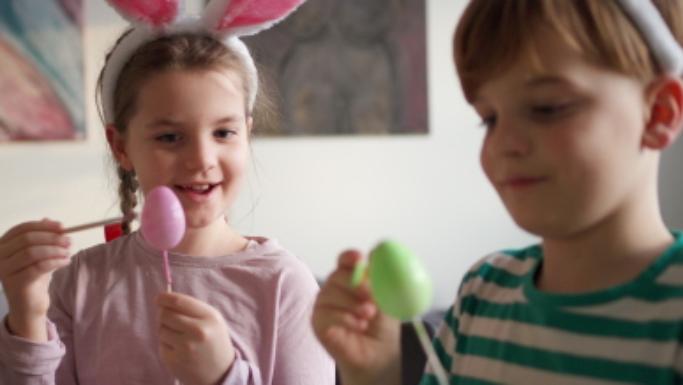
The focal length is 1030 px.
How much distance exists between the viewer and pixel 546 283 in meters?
1.07

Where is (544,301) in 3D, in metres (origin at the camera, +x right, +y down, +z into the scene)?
(0.20, 0.11, 1.03)

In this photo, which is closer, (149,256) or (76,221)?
(149,256)

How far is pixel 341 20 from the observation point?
3467mm

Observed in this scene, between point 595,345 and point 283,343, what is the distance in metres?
0.68

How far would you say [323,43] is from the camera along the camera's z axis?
345cm

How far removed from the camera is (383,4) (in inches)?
138

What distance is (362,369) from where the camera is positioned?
3.53 feet

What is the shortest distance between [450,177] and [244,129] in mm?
2025

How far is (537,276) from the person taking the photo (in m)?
1.09

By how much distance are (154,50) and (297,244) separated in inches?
75.1

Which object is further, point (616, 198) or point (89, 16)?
point (89, 16)

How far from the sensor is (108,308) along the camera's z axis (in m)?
1.58

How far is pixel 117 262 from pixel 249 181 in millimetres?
1768

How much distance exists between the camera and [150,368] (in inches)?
60.4

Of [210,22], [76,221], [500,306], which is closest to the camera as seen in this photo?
[500,306]

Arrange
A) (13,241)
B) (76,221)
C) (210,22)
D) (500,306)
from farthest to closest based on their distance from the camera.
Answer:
1. (76,221)
2. (210,22)
3. (13,241)
4. (500,306)

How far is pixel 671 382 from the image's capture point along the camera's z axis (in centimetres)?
89

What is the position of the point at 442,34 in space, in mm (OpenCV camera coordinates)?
(344, -540, 3578)

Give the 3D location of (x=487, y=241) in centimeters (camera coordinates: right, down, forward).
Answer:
(51, 17, 361)

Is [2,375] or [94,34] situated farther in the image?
[94,34]

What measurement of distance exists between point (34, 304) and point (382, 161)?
2275 mm

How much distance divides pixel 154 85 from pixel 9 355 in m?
0.46
